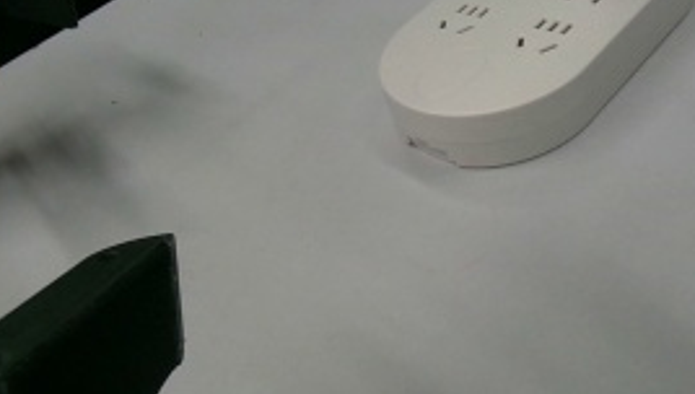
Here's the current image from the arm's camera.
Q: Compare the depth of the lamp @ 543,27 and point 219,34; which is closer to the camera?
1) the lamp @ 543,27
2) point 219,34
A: 1)
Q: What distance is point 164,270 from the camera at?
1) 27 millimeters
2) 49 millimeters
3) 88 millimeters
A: 3)
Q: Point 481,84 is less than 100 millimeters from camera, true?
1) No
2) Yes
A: 1)
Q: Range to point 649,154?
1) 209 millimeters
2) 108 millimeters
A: 1)
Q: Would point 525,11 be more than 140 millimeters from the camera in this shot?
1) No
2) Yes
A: 2)
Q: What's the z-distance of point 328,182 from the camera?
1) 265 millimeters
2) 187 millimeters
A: 1)
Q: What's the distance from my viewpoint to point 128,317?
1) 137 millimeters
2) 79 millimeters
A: 2)
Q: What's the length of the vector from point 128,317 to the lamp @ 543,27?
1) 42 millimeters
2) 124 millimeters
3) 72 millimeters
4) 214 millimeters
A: 4)
